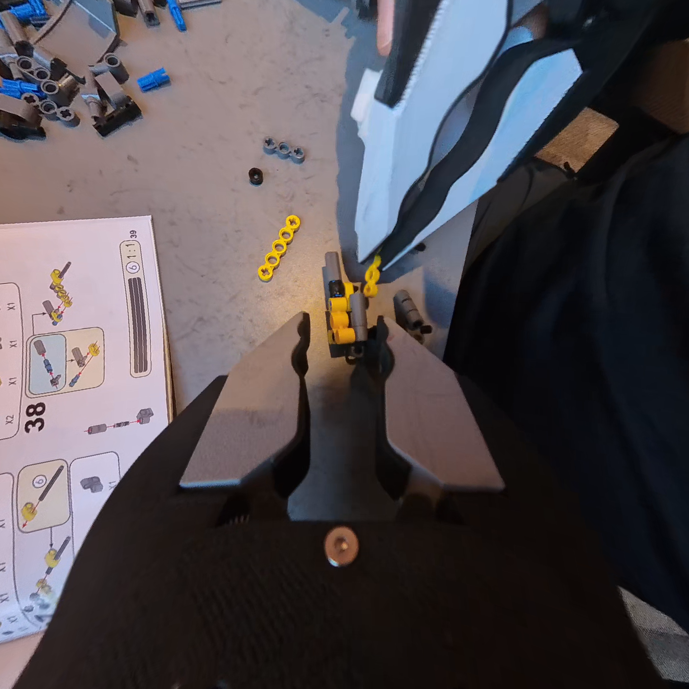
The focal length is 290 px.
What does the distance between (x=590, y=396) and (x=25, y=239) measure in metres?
0.303

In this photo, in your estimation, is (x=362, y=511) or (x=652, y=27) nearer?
(x=362, y=511)

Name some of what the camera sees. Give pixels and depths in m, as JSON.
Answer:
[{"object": "grey connector", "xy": [408, 309], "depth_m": 0.160}, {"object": "loose yellow five-hole beam", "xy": [279, 248], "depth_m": 0.160}, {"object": "open instruction booklet", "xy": [74, 373], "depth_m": 0.133}, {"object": "grey table", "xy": [209, 179], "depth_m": 0.156}, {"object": "black bush", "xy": [256, 176], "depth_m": 0.161}]

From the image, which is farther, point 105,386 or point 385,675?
point 105,386

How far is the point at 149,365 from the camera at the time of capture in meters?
0.138

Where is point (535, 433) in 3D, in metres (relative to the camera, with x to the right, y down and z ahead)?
(0.128, 0.060, 0.193)

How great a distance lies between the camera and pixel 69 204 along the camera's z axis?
14.3cm

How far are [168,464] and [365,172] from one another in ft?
0.393

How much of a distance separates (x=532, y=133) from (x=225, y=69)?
16.6 centimetres

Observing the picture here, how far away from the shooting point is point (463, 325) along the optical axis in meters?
0.260

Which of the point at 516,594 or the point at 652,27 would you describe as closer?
the point at 516,594

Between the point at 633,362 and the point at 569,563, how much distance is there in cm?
15.1

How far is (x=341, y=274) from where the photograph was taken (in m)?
0.153

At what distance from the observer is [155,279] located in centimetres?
14.6

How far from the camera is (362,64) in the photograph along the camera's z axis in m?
0.178

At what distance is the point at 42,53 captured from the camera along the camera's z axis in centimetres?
13.7

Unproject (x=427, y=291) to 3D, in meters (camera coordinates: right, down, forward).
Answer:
(0.050, -0.031, 0.173)

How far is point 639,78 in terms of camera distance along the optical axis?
10.42 inches
